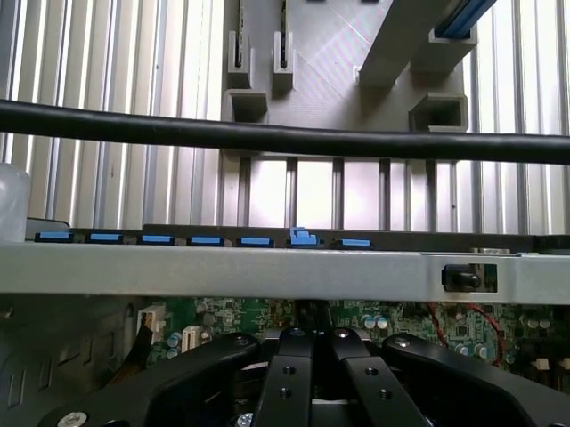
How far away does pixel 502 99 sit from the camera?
307mm

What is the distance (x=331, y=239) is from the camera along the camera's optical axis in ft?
0.900

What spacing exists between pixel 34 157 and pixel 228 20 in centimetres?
20.0

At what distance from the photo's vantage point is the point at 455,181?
0.981ft

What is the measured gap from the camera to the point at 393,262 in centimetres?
11.9

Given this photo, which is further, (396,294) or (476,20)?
(476,20)

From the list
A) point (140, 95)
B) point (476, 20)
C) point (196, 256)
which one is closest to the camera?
point (196, 256)

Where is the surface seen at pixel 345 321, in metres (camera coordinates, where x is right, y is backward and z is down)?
(0.046, -0.265, 0.079)

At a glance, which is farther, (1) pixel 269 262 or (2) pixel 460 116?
(2) pixel 460 116

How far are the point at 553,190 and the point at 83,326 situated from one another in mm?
370

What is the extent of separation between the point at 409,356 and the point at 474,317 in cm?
20.0

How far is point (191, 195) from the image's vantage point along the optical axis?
289mm

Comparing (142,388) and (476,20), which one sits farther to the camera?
(476,20)

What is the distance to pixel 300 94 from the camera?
0.964ft

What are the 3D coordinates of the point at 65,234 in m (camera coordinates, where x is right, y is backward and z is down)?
(-0.088, -0.140, 0.007)

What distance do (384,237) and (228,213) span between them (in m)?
0.127

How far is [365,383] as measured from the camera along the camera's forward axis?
0.272 ft

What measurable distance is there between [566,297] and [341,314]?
6.41 inches

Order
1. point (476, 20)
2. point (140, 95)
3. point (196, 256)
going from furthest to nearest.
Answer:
point (140, 95)
point (476, 20)
point (196, 256)

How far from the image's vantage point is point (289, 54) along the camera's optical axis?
10.79 inches

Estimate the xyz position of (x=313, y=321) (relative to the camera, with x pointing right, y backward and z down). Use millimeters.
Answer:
(11, -130, 39)

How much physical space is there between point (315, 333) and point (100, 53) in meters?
0.303

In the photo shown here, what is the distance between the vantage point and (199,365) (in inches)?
3.70
